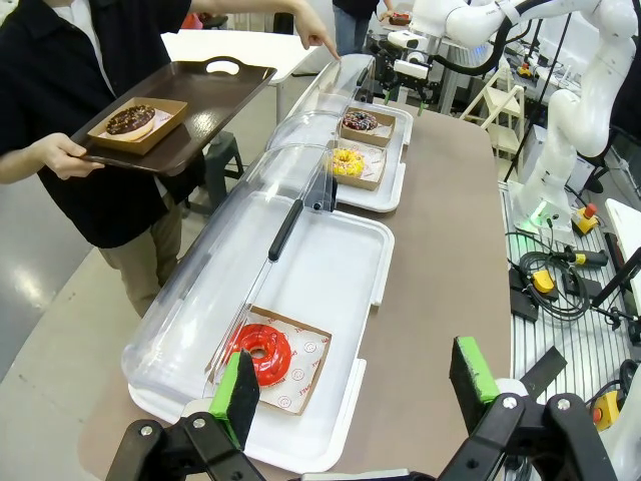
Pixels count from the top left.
pixel (90, 365) distance from lens ... 1.29 m
measured distance the red donut at (262, 353) to pixel (90, 365) ... 1.27 m
estimated depth of the red donut at (262, 353) ... 0.49 m
pixel (70, 421) vs pixel (207, 322) closest ... Pixel (207, 322)
closer: pixel (429, 312) or pixel (277, 54) ... Pixel (429, 312)
pixel (25, 336) depth estimate ... 1.32 m
pixel (207, 156) distance from viewpoint ... 1.62 m
